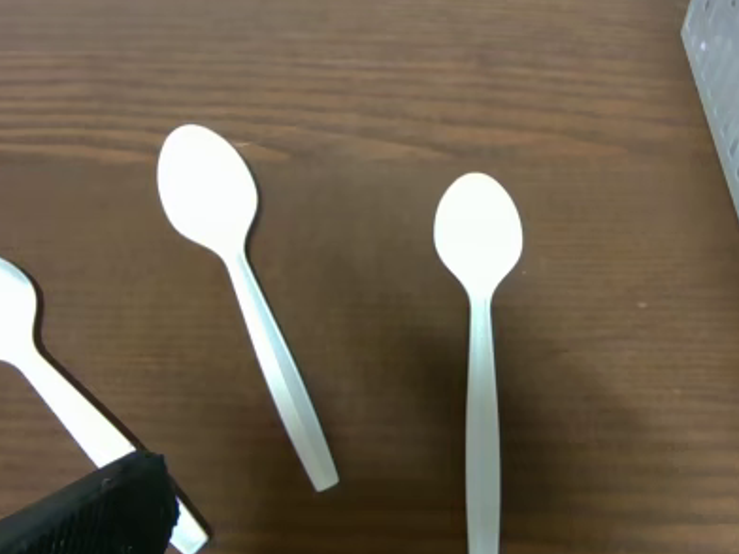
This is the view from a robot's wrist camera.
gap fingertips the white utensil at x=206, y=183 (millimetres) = 210
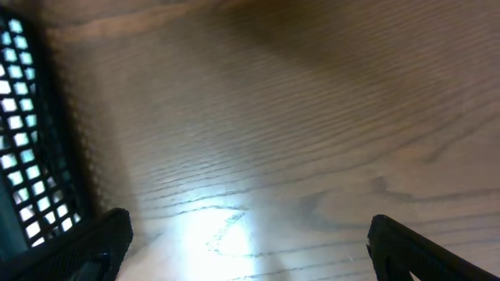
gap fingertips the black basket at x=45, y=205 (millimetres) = 173
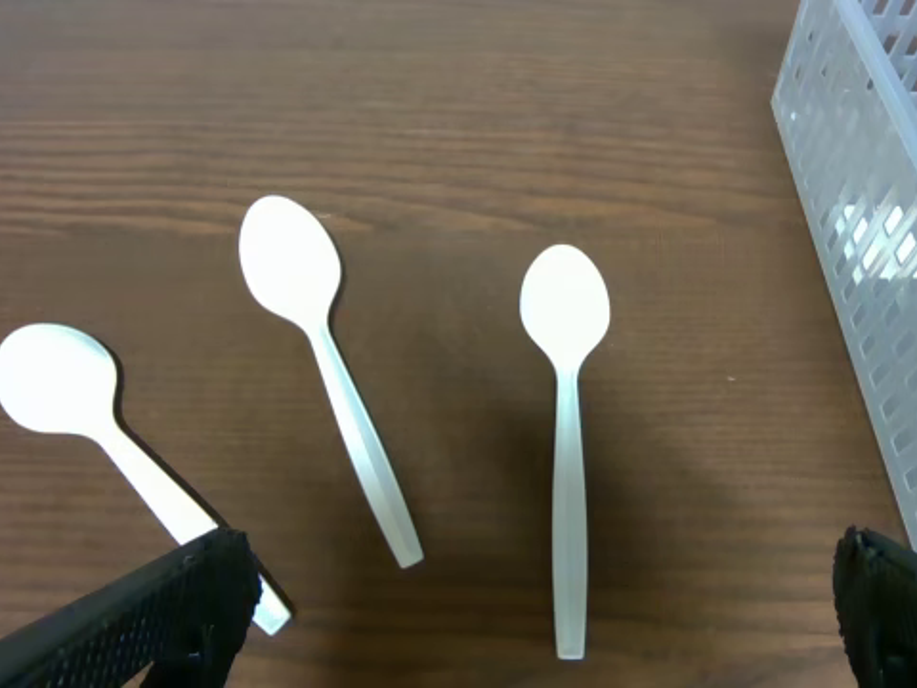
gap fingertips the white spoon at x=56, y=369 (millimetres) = 230
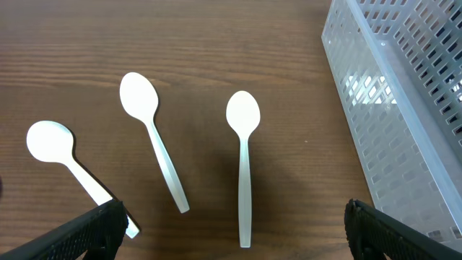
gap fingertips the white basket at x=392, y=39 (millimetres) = 375
